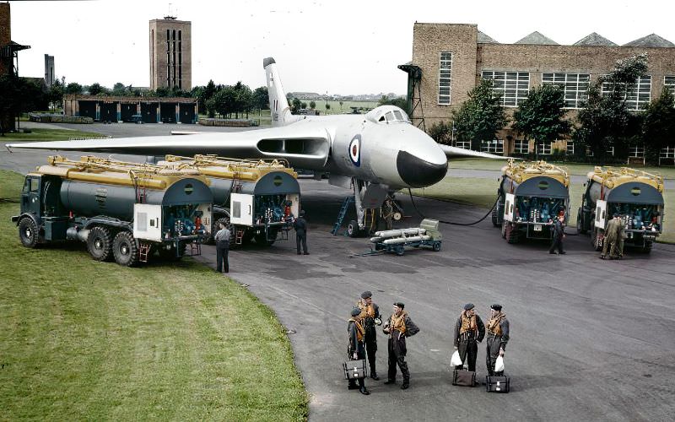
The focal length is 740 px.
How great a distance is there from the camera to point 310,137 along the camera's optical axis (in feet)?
106

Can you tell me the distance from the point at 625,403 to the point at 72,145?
26.2 meters

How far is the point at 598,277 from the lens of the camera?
23.0 meters

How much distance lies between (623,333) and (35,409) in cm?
1242

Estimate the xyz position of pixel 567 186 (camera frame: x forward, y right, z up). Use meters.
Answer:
(27.88, 8.70, 0.94)

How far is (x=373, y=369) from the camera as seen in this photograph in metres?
13.5

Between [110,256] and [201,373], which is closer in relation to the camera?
[201,373]

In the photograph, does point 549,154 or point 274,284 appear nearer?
point 274,284

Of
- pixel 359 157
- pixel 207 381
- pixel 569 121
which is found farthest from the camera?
pixel 569 121

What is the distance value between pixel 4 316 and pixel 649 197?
21.4 meters

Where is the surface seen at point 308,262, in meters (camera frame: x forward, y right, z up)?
(24.00, -0.95, -1.69)

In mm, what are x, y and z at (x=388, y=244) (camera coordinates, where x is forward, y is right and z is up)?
(25734, 1782, -1164)

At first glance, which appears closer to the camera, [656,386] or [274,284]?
[656,386]

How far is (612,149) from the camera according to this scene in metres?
75.1

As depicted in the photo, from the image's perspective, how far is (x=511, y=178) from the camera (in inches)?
1174

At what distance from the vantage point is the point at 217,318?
55.1 ft

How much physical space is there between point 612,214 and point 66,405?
70.3 ft

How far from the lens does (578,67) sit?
7500 cm

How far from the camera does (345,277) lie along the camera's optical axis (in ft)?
71.7

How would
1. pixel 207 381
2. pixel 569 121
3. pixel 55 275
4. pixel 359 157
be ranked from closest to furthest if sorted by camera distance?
pixel 207 381, pixel 55 275, pixel 359 157, pixel 569 121

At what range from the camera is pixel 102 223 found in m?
22.5

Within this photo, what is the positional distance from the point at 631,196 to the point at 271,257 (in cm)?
1318

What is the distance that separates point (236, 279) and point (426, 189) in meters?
28.2
